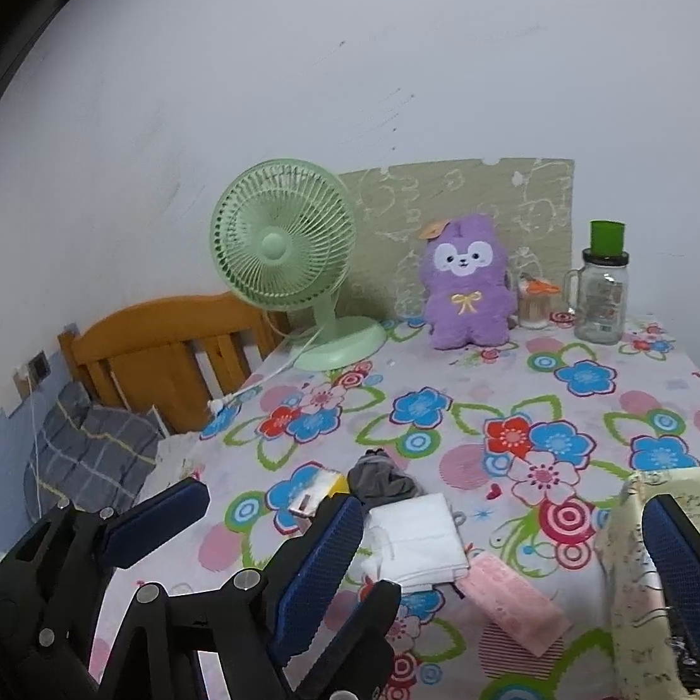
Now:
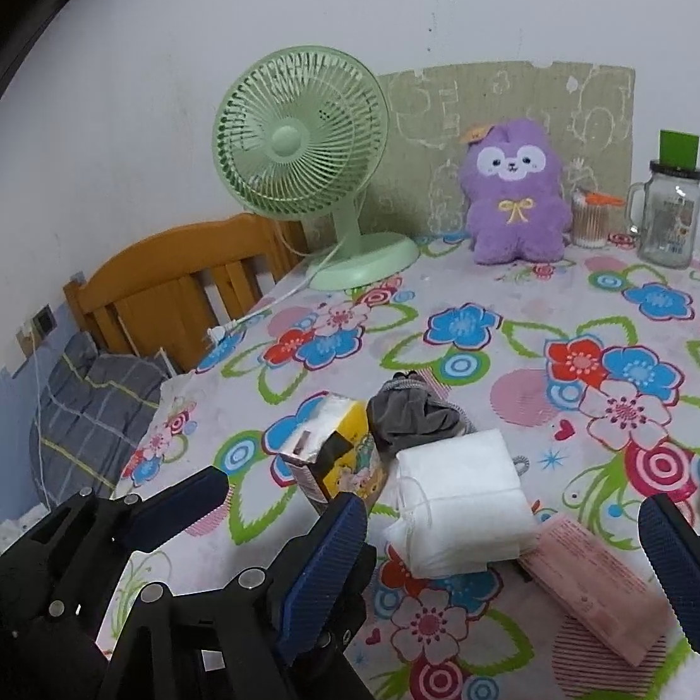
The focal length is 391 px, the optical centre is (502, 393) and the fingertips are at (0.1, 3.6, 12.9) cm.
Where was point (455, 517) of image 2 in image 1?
[411, 554]
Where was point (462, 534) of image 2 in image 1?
[416, 565]
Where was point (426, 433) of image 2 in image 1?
[391, 495]
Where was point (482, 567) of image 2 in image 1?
[429, 588]
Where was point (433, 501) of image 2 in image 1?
[395, 542]
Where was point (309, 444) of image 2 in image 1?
[309, 504]
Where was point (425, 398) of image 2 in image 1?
[389, 470]
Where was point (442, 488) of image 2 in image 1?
[402, 534]
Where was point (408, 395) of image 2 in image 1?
[376, 468]
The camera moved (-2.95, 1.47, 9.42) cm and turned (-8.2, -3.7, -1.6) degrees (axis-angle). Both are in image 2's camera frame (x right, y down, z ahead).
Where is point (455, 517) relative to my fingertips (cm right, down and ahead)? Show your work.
In image 1: (411, 554)
Lens distortion: too large to triangulate
Depth ~ 19.0 cm
Right of the camera ~ -2.3 cm
Down from the camera ~ 6.3 cm
From the fingertips = (right, down, depth) - fingertips = (-2.3, 6.3, 19.0) - (0.1, 3.6, 12.9) = (-2.4, 2.7, 6.1) cm
Between the fingers? no
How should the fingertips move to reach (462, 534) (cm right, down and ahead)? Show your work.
In image 1: (416, 565)
Lens distortion: too large to triangulate
Depth ~ 18.4 cm
Right of the camera ~ -2.0 cm
Down from the camera ~ 7.0 cm
From the fingertips = (right, down, depth) - fingertips = (-2.0, 7.0, 18.4) - (0.1, 3.6, 12.9) = (-2.1, 3.4, 5.5) cm
Between the fingers? no
